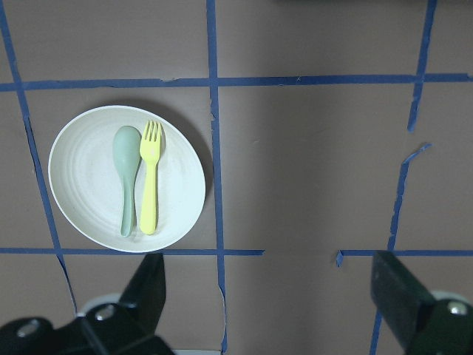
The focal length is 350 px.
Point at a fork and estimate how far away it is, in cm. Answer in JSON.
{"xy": [150, 146], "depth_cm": 42.3}
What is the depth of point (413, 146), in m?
0.427
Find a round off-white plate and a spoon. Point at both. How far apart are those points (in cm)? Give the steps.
Round off-white plate: pixel (84, 181), depth ≈ 45.9 cm
Spoon: pixel (127, 140), depth ≈ 43.0 cm
Difference across the image ≈ 8.5 cm
Depth difference = 45.9 - 43.0 = 2.9 cm
Total distance = sqrt(difference across the image^2 + depth difference^2) = sqrt(8.5^2 + 2.9^2) = 9.0 cm
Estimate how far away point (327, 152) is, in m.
0.435
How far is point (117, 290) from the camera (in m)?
0.530
